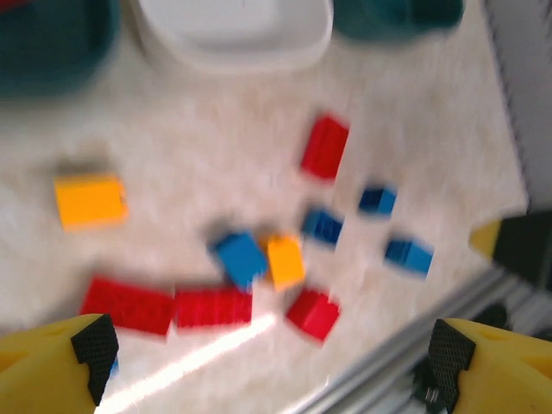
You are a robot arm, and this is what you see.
### Between the claim that the yellow brick located at (90, 200) is further left than the blue brick located at (244, 262) and the claim that the blue brick located at (244, 262) is further left than the yellow brick located at (90, 200), which is correct, the second claim or the first claim?
a. the first claim
b. the second claim
a

### If the aim is to nudge the yellow brick located at (90, 200) so it ends up nearer the blue brick located at (244, 262), should the gripper contact the yellow brick located at (90, 200) on its right or left side from the camera's perspective?
a. left
b. right
a

